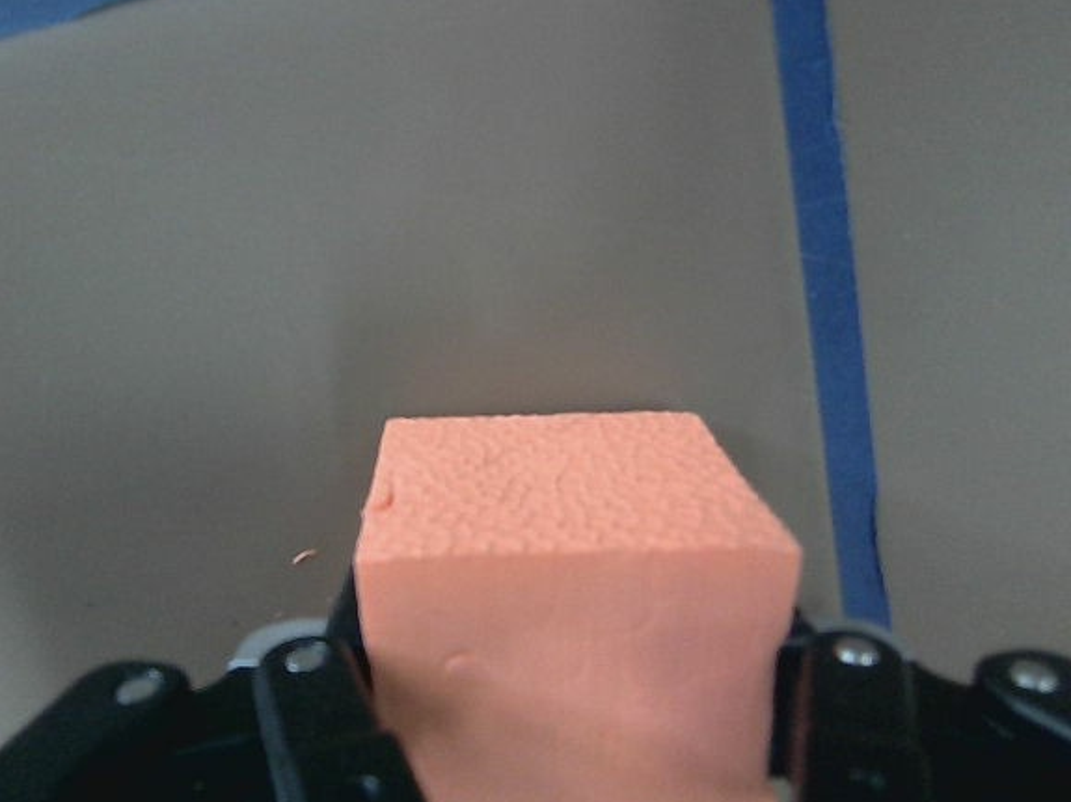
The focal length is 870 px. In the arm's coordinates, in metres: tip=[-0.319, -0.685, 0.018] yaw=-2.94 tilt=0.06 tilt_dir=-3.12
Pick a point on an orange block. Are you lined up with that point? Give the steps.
Orange block: pixel (576, 581)
Where the gripper would land: (553, 576)
Error right in the image ≈ -0.002 m
Error up in the image ≈ 0.021 m
Image right, in the arm's axes = (cos(yaw), sin(yaw)) = (cos(-2.94), sin(-2.94)) = (-0.980, -0.200)
Image up, in the arm's axes = (-sin(yaw), cos(yaw)) = (0.200, -0.980)
Move = error right × image right + error up × image up = -0.002 × (-0.980, -0.200) + 0.021 × (0.200, -0.980) = (0.006, -0.020) m
Target = tip + move = (-0.319, -0.685) + (0.006, -0.020) = (-0.313, -0.705) m
Length of the move = √(0.006² + (-0.020)²) = 0.021 m
Lined up (within 0.02 m)? 0.021 ≥ 0.02, so no
